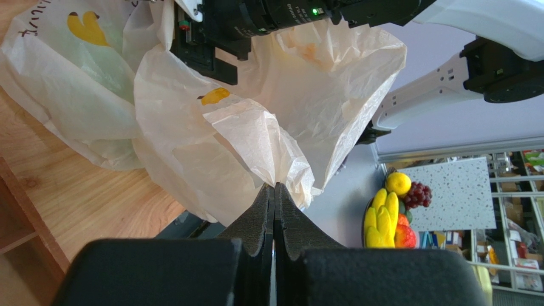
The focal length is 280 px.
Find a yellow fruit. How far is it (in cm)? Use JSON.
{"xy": [397, 181], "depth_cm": 89.9}
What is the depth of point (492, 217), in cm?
225.6
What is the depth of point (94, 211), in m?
0.270
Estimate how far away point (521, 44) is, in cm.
27.2
